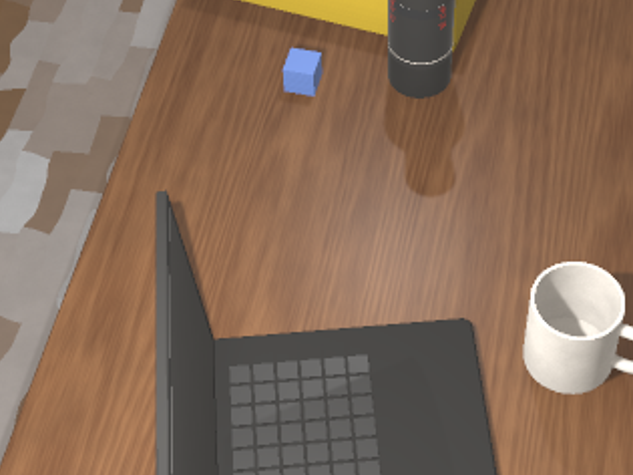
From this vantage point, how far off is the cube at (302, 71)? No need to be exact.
1.4m.
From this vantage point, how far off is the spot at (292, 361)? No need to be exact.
1.2m.
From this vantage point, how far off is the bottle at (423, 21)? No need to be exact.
1.3m.
